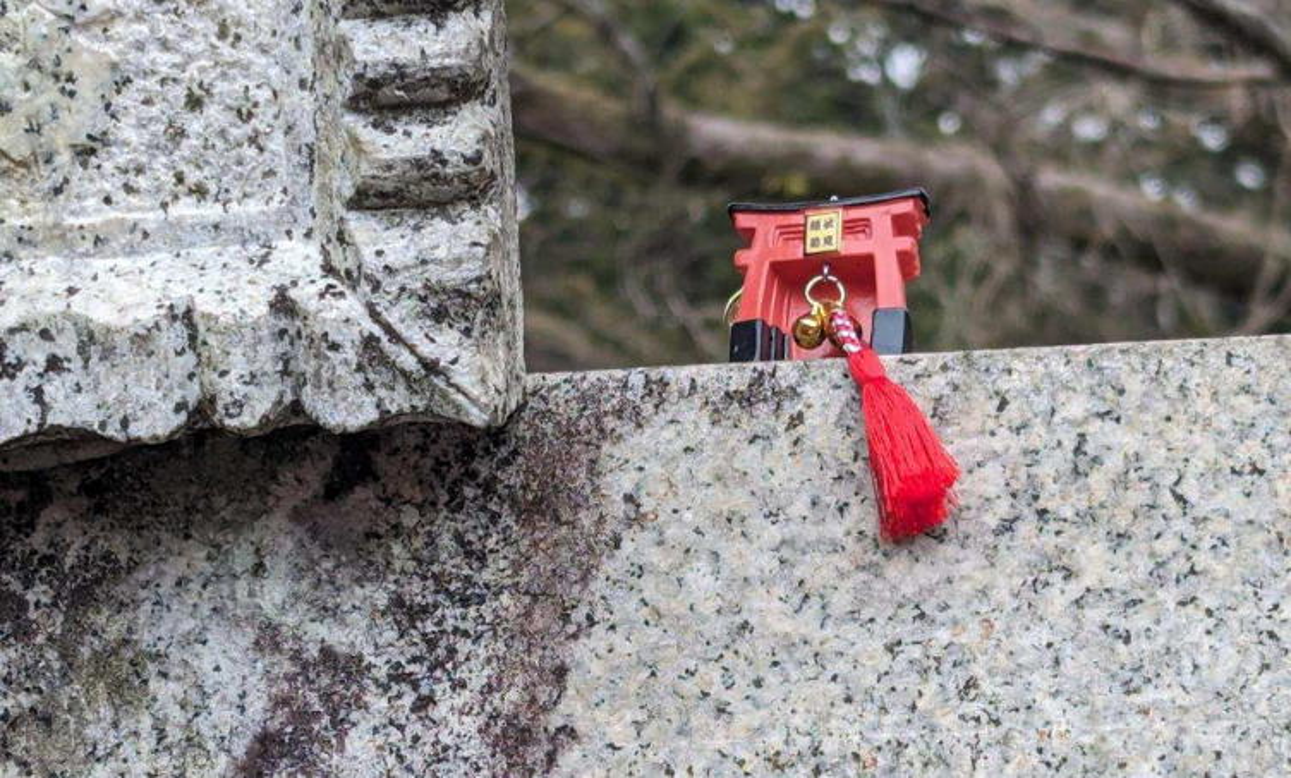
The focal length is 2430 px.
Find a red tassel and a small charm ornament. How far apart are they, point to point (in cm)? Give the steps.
Red tassel: at (898, 443), depth: about 44.5 cm
Small charm ornament: at (831, 327), depth: about 48.0 cm
Offset in the image plane: about 2.4 cm
Depth offset = 48.0 - 44.5 = 3.5 cm
Straight-line distance = sqrt(offset in the image plane^2 + depth offset^2) = sqrt(2.4^2 + 3.5^2) = 4.2 cm
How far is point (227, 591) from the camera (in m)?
0.469
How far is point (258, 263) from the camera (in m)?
0.451
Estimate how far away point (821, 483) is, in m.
0.457
